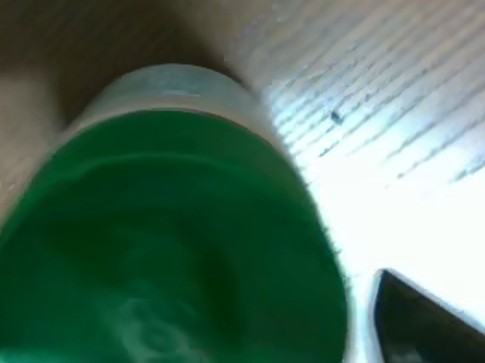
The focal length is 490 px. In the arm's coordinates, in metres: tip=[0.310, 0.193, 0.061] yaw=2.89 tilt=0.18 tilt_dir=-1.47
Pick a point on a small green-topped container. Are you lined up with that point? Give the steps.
Small green-topped container: at (161, 288)
Going straight down, the gripper lands at: (170, 315)
Gap right in the picture ≈ -0.001 m
Gap up in the picture ≈ 0.014 m
Picture right, in the arm's axes = (cos(yaw), sin(yaw)) = (cos(2.89), sin(2.89)) = (-0.969, 0.249)
Picture up, in the arm's axes = (-sin(yaw), cos(yaw)) = (-0.249, -0.969)
Move = gap right × picture right + gap up × picture up = -0.001 × (-0.969, 0.249) + 0.014 × (-0.249, -0.969) = (-0.003, -0.014) m
Target = tip + move = (0.310, 0.193) + (-0.003, -0.014) = (0.307, 0.179) m
Distance to move = √((-0.003)² + (-0.014)²) = 0.014 m
Lined up (within 0.02 m)? 0.014 < 0.02, so yes
